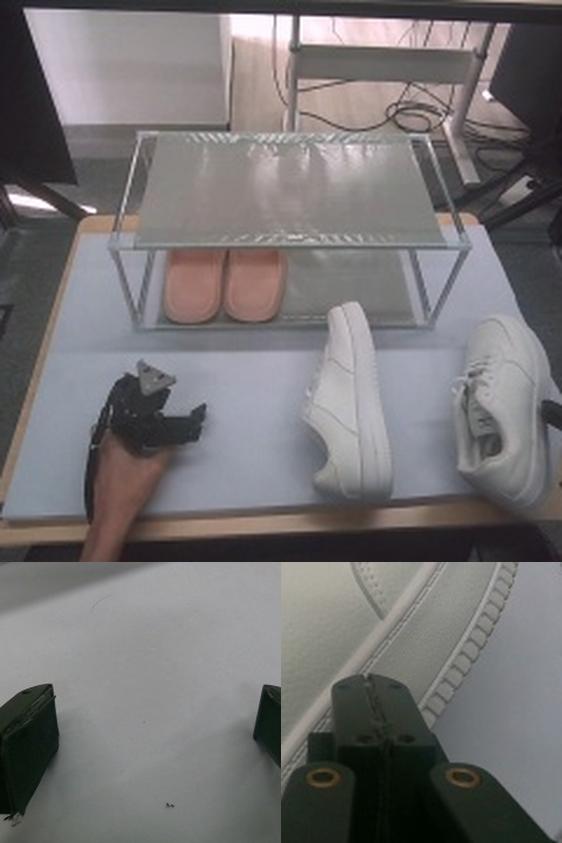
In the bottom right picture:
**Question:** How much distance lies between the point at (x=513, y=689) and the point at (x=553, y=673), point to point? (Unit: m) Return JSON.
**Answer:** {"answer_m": 0.025}

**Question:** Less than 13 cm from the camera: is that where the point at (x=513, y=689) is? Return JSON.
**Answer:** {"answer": false}

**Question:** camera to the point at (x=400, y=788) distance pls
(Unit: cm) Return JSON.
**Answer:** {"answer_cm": 8.0}

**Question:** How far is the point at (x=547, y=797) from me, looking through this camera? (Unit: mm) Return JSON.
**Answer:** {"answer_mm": 201}

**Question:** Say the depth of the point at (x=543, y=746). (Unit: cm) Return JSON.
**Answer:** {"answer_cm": 21.5}

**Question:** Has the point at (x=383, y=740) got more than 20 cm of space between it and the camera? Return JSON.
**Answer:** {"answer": false}

